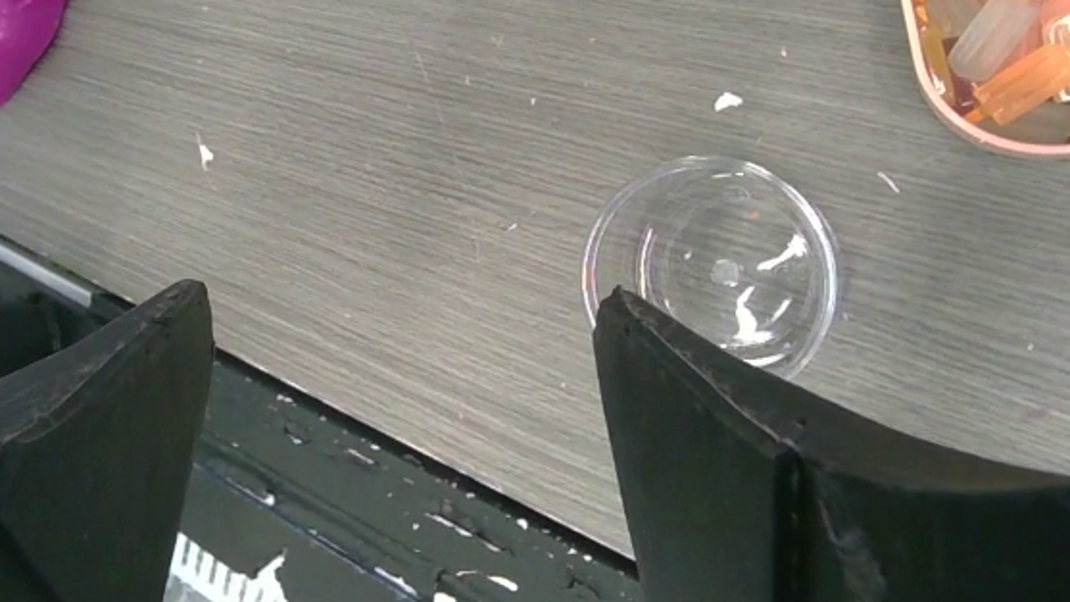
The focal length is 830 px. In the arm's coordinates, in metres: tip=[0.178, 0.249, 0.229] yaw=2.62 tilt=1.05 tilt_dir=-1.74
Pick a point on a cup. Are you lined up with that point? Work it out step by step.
Cup: pixel (713, 260)
Going straight down, the gripper lands at: (686, 288)
Gap right in the picture ~ 0.011 m
Gap up in the picture ~ 0.012 m
Picture right, in the arm's axes = (cos(yaw), sin(yaw)) = (cos(2.62), sin(2.62)) = (-0.867, 0.498)
Picture up, in the arm's axes = (-sin(yaw), cos(yaw)) = (-0.498, -0.867)
Move = gap right * picture right + gap up * picture up = 0.011 * (-0.867, 0.498) + 0.012 * (-0.498, -0.867) = (-0.016, -0.005) m
New position = tip + move = (0.178, 0.249) + (-0.016, -0.005) = (0.162, 0.244) m
Length of the move = sqrt((-0.016)**2 + (-0.005)**2) = 0.017 m
Lined up (within 0.02 m)? 0.017 < 0.02, so yes
